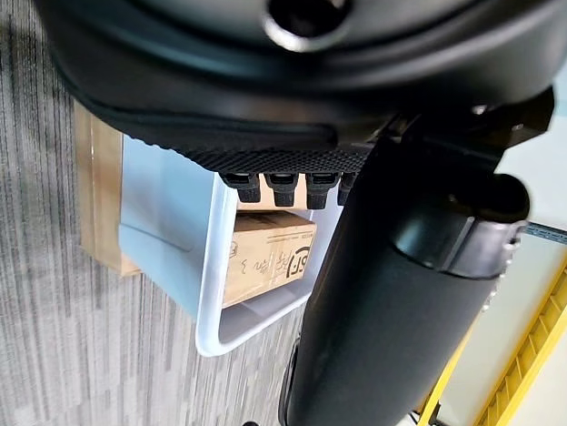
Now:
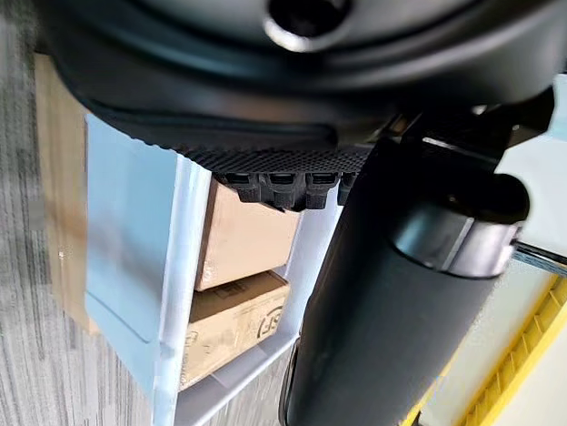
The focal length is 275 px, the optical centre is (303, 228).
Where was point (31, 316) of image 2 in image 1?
[60, 266]
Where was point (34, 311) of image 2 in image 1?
[62, 262]
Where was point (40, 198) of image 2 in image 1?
[72, 143]
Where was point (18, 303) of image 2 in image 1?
[48, 251]
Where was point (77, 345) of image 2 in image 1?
[103, 306]
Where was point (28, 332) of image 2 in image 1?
[56, 284]
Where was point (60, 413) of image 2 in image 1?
[83, 381]
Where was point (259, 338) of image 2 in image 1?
[288, 277]
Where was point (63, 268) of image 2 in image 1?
[95, 209]
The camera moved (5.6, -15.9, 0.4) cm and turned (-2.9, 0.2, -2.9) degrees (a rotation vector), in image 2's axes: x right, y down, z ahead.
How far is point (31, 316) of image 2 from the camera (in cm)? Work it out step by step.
In image 1: (60, 266)
Lens distortion: small
With the camera's turn undone = (60, 266) rotated by (2.9, -0.2, 2.9) degrees = (58, 240)
Disparity in y = 240 - 316 = -76 px
Pixels from centre = 240 - 228 = 12 px
Depth = (focal length * move down - pixels from centre * move ahead) / disparity = (275 * (-15.9) - 12 * 0.4) / (-76) = (-4372.5 - 4.8) / (-76) = -4377.3 / (-76) = 57.6 cm
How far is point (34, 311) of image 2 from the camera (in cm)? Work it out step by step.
In image 1: (62, 262)
Lens distortion: small
With the camera's turn undone = (62, 262) rotated by (2.9, -0.2, 2.9) degrees = (60, 236)
Disparity in y = 236 - 311 = -75 px
Pixels from centre = 236 - 228 = 8 px
Depth = (focal length * move down - pixels from centre * move ahead) / disparity = (275 * (-15.9) - 8 * 0.4) / (-75) = (-4372.5 - 3.2) / (-75) = -4375.7 / (-75) = 58.3 cm
